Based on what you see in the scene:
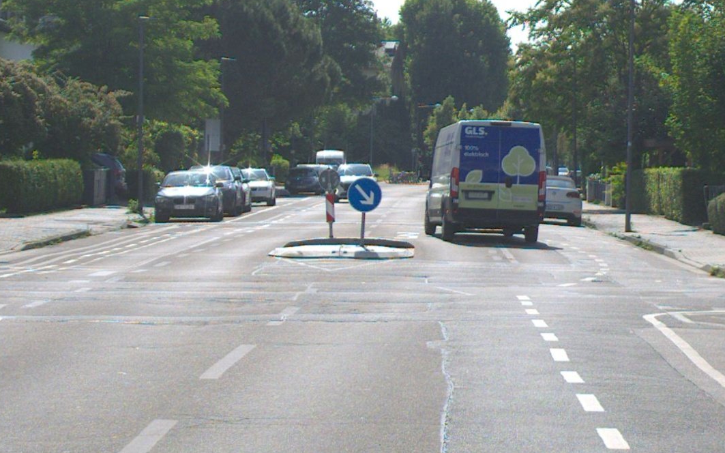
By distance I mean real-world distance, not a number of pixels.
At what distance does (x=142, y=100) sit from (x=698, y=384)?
6385 cm

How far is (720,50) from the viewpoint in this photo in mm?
64242

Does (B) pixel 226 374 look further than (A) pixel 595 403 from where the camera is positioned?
Yes

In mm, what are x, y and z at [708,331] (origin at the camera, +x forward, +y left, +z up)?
(22007, -3276, -990)

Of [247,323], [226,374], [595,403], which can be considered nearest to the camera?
[595,403]

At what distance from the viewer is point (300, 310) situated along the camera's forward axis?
79.1 feet

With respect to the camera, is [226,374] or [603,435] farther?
[226,374]

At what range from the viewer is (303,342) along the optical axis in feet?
63.9

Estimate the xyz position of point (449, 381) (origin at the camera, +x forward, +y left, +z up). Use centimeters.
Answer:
(1613, -60, -106)

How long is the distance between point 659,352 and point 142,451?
7883 millimetres

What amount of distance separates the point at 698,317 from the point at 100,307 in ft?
20.4

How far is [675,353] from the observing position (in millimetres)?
19383

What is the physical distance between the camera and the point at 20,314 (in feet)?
76.2

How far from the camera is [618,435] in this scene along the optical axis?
13.0 m

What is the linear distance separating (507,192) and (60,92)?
31275 millimetres

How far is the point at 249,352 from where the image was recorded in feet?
60.6

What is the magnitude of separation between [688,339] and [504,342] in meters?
2.09

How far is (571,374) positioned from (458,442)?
4.35 meters

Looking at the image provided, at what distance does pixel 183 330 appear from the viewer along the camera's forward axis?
2123 centimetres

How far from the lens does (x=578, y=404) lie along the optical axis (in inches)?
576

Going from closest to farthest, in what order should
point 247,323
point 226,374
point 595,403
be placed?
point 595,403 → point 226,374 → point 247,323

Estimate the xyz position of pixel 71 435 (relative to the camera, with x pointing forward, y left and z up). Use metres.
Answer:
(12.86, 1.59, -1.14)
